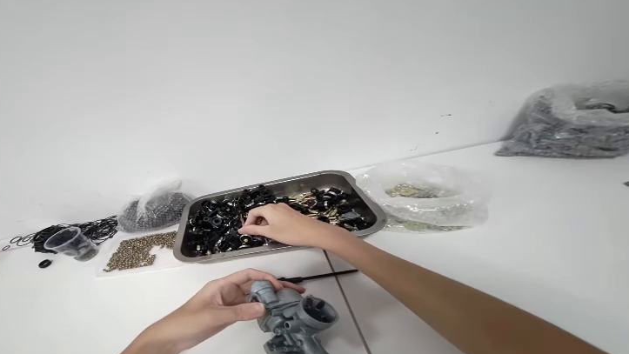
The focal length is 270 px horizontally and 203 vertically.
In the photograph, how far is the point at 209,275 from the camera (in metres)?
0.37

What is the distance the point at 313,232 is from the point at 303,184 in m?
0.24

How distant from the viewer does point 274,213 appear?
0.35 metres

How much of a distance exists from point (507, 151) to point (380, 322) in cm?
46.8

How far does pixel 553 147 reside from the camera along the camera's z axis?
55.7 cm

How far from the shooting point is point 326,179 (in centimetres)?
54.2

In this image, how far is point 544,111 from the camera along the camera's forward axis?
57.2 centimetres

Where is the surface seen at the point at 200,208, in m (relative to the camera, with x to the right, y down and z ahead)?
(-0.211, 0.075, 0.471)

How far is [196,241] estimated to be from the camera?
39.5 cm

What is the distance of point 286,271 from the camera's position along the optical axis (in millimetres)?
348

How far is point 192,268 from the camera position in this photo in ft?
1.23

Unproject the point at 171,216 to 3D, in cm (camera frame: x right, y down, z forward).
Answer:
(-26.7, 9.4, 45.7)

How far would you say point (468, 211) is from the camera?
39.6 centimetres

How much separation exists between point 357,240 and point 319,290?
0.10 m

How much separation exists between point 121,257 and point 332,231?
0.38 m

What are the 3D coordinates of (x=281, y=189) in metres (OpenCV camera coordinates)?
(-0.068, 0.032, 0.553)
